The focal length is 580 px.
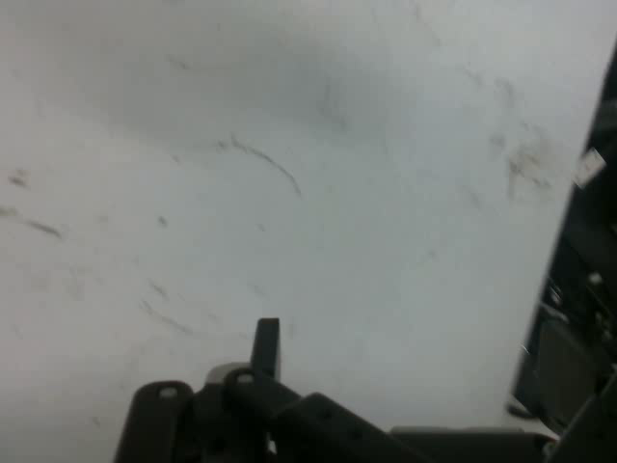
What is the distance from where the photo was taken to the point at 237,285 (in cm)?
34.2

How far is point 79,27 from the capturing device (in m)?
0.316

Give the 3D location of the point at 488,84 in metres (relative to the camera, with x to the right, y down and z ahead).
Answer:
(0.107, -0.087, 0.350)

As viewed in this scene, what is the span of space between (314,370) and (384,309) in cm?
5.6

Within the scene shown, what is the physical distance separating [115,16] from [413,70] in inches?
6.65

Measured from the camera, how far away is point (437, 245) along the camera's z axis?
0.355m

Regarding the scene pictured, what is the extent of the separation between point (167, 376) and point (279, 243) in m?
0.101

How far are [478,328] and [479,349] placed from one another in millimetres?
14

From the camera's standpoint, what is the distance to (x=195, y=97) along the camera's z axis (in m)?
0.330

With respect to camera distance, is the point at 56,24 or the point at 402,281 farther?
the point at 402,281

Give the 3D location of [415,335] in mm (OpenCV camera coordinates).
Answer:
(65, 64, 358)

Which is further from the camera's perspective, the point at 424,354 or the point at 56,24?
the point at 424,354

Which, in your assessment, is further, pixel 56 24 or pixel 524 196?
pixel 524 196

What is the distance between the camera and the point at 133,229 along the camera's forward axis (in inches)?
13.10

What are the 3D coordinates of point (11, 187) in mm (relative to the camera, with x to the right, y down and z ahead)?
(-163, -24, 321)

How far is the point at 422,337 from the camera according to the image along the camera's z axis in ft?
1.179

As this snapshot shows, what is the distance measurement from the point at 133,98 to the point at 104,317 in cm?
12.5

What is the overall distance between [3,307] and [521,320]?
307mm

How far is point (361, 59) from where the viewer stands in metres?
0.337

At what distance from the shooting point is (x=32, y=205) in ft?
1.064

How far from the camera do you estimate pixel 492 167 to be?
1.166ft
